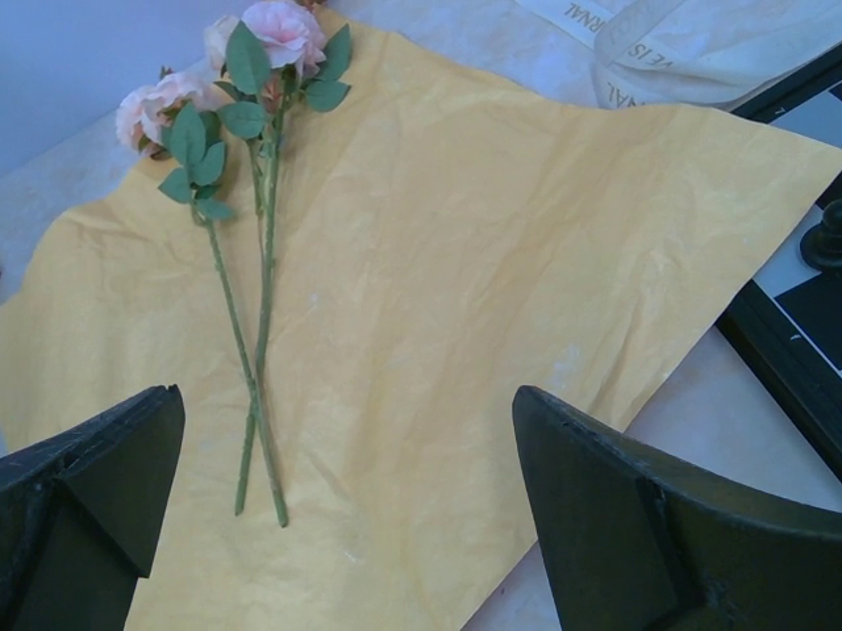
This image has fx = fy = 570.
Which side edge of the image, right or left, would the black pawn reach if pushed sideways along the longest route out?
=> left
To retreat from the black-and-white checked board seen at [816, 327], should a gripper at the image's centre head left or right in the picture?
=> left
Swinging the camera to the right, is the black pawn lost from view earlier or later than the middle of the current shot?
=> later
